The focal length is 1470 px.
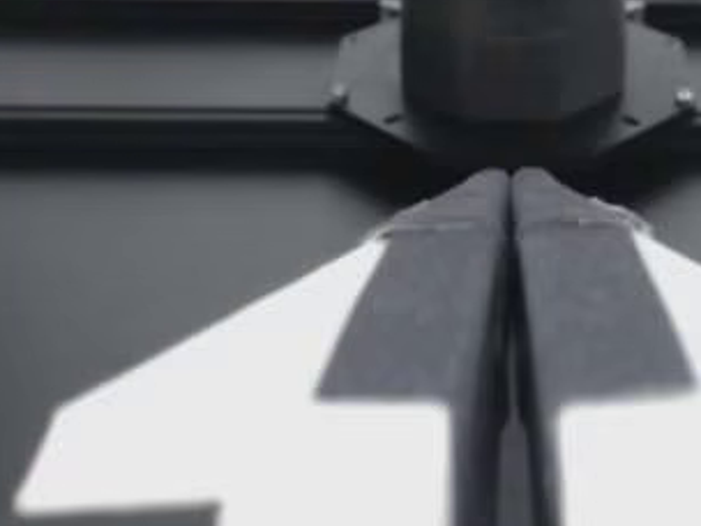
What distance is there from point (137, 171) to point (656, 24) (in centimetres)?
34.9

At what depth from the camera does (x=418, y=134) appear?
0.763 meters

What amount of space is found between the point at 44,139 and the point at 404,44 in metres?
0.204

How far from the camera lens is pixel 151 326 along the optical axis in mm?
680

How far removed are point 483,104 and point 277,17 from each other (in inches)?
9.35

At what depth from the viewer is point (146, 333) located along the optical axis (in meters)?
0.674

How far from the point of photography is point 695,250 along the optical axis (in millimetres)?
700

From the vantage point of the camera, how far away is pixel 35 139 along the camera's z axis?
827 millimetres

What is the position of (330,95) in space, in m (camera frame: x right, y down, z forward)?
(-0.011, -0.091, 0.808)

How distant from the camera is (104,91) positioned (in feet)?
2.895

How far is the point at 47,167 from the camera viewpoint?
31.88 inches

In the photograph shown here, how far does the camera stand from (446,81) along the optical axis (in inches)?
30.11

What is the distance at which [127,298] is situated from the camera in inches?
27.54

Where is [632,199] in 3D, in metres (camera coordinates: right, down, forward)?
(0.143, -0.032, 0.742)

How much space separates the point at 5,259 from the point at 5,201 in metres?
0.055

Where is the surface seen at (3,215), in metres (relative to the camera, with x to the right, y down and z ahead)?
(-0.173, -0.025, 0.768)
